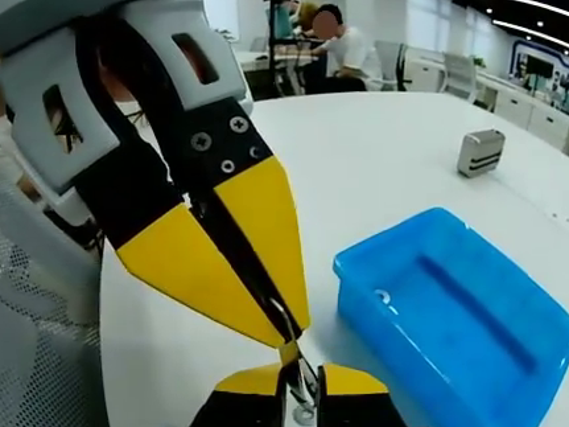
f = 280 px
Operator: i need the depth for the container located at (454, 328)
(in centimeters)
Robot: 18.1 cm
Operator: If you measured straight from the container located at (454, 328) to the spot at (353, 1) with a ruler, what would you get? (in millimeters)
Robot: 4635 mm
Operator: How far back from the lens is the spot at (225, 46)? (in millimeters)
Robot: 78 mm
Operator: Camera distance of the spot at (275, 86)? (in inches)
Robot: 88.4 in
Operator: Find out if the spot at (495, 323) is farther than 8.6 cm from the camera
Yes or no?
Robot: Yes
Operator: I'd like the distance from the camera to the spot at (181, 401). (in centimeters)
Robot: 15.2 cm
